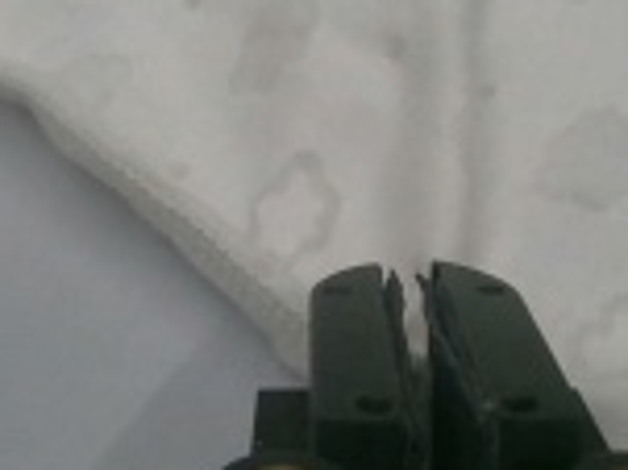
I want to know how far pixel (571, 106) is from the camera.
138 millimetres
Looking at this photo, is pixel (584, 76) or pixel (193, 376) farther from where the picture was taken?
pixel (584, 76)
how far apart pixel (334, 205) and pixel (193, 376)
29 millimetres
